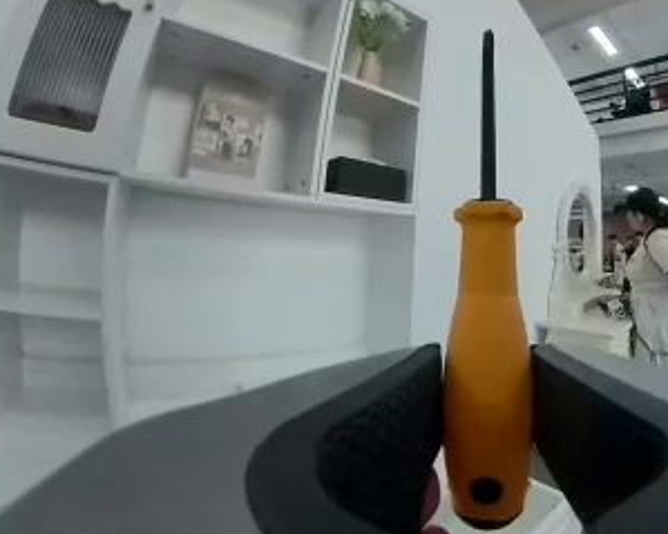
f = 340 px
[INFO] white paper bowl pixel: not in frame
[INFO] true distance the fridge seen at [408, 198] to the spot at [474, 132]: can't see any fridge
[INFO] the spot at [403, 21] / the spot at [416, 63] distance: 13.3 cm
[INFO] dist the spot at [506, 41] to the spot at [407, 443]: 184.4 cm
